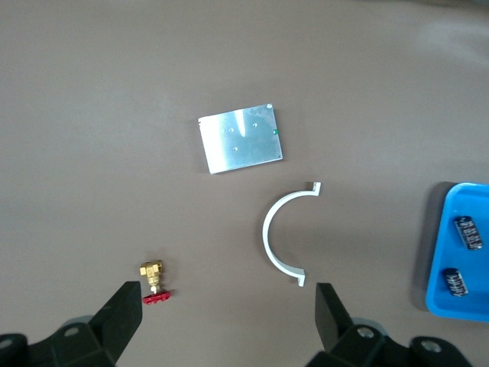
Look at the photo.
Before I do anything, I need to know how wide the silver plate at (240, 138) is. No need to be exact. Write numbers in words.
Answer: One hundred thirty millimetres
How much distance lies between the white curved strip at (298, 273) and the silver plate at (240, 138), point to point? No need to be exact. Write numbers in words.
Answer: Two hundred seventy-four millimetres
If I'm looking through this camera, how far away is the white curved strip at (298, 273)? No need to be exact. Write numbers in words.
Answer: Five hundred fifty-eight millimetres
